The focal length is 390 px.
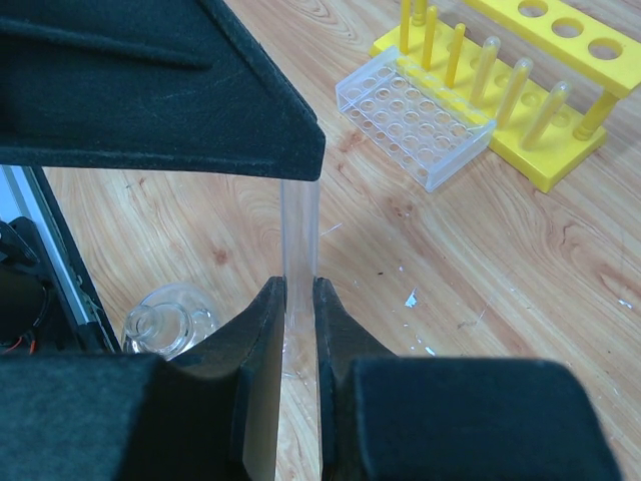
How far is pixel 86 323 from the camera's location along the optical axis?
35.2cm

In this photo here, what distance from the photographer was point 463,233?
0.334 metres

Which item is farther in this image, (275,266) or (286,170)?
(275,266)

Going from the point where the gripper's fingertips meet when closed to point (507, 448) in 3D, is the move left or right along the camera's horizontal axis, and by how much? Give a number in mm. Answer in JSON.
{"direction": "right", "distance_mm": 21}

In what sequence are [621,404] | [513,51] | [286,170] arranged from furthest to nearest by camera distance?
[513,51] > [621,404] > [286,170]

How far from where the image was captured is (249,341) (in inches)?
3.41

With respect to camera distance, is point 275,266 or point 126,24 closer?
point 126,24

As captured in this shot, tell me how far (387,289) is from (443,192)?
103 millimetres

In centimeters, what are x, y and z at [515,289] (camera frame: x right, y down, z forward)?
(15.8, 4.1, 31.0)

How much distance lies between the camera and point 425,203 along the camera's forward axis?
1.148 ft

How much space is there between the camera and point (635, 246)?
309 mm

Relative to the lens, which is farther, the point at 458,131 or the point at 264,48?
the point at 264,48

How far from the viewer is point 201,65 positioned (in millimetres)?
85

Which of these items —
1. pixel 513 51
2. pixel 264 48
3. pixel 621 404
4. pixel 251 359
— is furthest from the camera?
pixel 264 48

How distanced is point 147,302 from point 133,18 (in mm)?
244

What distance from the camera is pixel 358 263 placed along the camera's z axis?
13.29 inches

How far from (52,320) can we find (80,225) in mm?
99

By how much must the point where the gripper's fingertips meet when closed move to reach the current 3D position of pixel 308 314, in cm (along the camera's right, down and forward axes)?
(0.3, 0.9, -0.1)

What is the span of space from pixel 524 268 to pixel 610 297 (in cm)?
6.4

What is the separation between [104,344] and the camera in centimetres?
34.5

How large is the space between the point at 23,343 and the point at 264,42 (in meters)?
0.398

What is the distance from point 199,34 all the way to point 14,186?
0.467m

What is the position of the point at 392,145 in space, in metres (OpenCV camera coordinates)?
(0.072, -0.089, 0.375)

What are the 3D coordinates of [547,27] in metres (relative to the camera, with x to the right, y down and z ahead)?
(0.174, -0.159, 0.291)

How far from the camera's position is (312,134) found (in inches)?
3.79

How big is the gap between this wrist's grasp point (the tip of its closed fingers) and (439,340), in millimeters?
194

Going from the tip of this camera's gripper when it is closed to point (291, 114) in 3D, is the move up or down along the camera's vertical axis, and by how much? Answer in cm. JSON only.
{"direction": "up", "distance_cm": 4.9}
